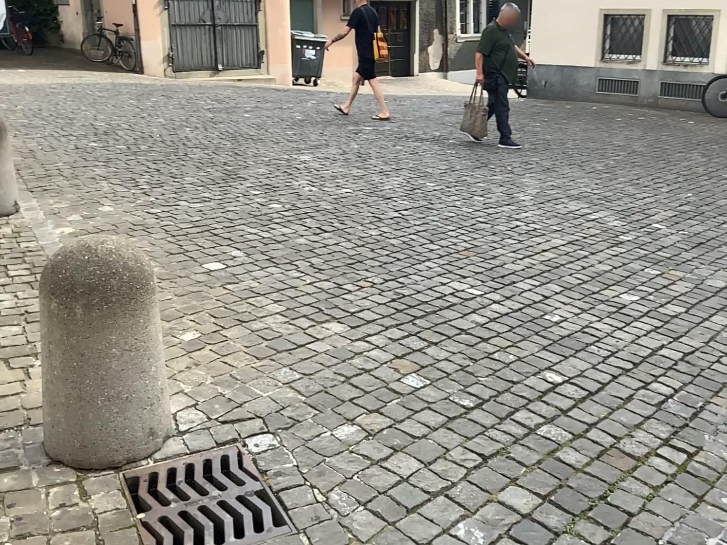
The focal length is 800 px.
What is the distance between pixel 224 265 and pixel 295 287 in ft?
1.62

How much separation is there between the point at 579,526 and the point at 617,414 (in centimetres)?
79

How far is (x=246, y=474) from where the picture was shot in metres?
2.52

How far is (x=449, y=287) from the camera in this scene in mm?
4300

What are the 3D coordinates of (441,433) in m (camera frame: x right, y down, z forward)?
(0.27, 0.56, 2.78)

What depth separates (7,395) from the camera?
291 centimetres

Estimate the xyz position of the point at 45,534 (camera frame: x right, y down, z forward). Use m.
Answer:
(-0.85, 0.70, 2.20)

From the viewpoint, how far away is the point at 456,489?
2.46m

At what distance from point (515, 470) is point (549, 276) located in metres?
2.18

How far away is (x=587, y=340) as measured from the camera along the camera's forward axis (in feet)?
12.2

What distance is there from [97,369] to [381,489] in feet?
3.05

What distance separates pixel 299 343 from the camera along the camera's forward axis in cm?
346

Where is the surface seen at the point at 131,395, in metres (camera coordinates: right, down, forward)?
(-0.72, 0.38, 2.50)

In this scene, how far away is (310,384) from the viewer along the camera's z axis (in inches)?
122

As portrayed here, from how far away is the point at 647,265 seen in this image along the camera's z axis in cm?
491

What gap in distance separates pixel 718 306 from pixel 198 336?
2.75 meters

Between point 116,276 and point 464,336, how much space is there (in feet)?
5.76

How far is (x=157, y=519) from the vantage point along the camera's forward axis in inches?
90.8
